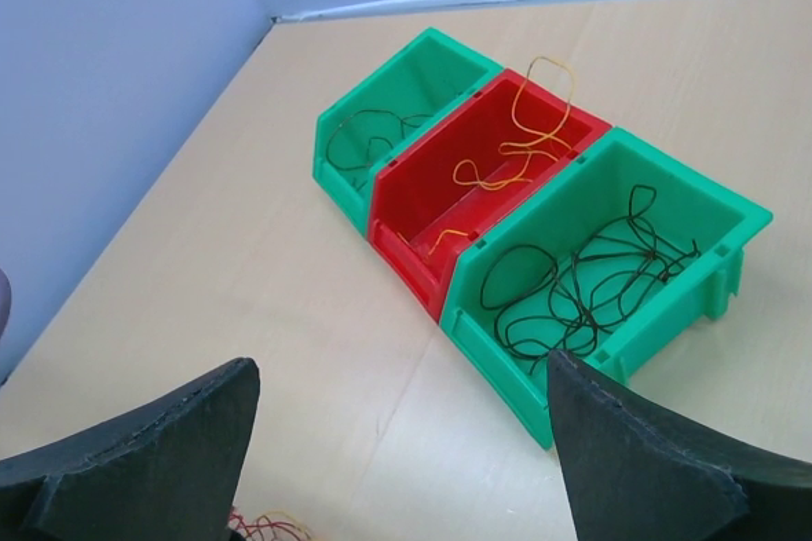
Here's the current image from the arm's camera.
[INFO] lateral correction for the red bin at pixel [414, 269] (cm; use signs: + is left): -0.3
